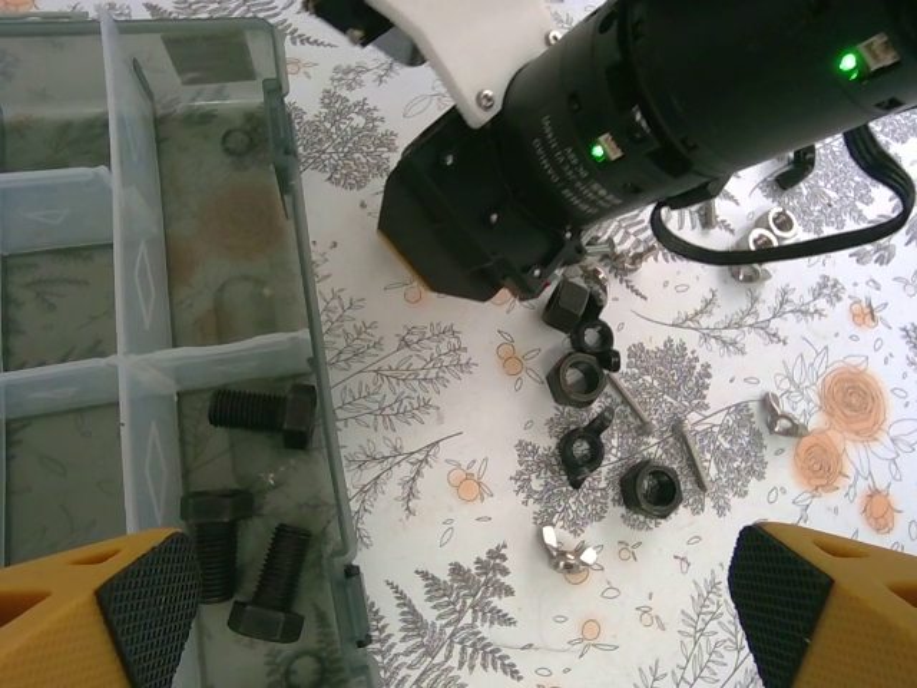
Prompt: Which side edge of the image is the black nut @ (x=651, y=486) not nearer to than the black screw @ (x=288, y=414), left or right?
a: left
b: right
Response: a

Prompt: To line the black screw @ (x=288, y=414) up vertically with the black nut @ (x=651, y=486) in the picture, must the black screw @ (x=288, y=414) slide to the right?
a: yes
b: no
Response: a

